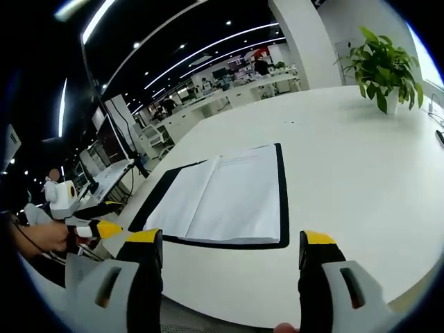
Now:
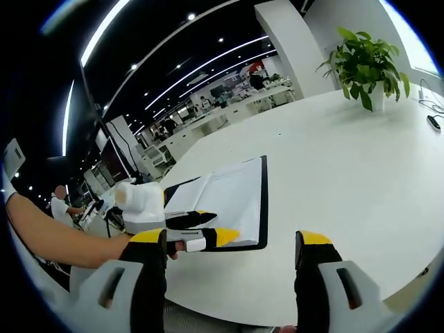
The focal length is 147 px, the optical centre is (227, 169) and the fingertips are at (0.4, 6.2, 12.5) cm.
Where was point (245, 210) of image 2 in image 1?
[262, 202]
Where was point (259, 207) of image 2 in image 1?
[278, 199]
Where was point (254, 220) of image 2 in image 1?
[274, 215]
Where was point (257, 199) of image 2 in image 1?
[275, 190]
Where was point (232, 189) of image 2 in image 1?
[244, 176]
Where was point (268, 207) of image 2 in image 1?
[287, 201]
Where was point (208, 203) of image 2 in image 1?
[217, 191]
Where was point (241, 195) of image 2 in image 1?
[255, 184]
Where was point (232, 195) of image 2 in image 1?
[246, 184]
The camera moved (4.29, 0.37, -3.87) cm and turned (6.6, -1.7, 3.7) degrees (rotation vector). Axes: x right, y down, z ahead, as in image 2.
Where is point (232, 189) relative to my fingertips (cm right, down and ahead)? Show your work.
In image 1: (244, 176)
Lens distortion: small
With the camera's turn undone = (244, 176) rotated by (-6.6, 1.7, -3.7) degrees = (250, 192)
Parallax in x = 250 - 232 = 18 px
Pixels from centre = 250 - 227 = 23 px
Depth = (focal length · move right - pixels from centre · move ahead) / parallax = (147 · 4.29 - 23 · (-3.87)) / 18 = (630.63 - (-89.01)) / 18 = 719.64 / 18 = 40.0 cm
Right of the camera = (x - centre x) · depth / focal length = (232 - 227) · 40.0 / 147 = 1.4 cm
Down from the camera = (y - centre y) · depth / focal length = (189 - 169) · 40.0 / 147 = 5.4 cm
Offset = (right, down, depth) - fingertips = (1.4, 5.4, 40.0) - (0.4, 6.2, 12.5) = (1.0, -0.8, 27.5) cm
If I closed now, would that point be between the fingertips? no
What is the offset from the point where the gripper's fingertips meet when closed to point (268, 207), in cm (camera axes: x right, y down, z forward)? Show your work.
In image 1: (287, 201)
Lens distortion: too large to triangulate
Depth by eye ≈ 28.6 cm
Right of the camera ≈ 8.3 cm
Down from the camera ≈ 7.9 cm
Offset = (right, down, depth) - fingertips = (8.3, 7.9, 28.6) - (0.4, 6.2, 12.5) = (7.9, 1.7, 16.1) cm
If I closed now, would that point be between the fingertips? no
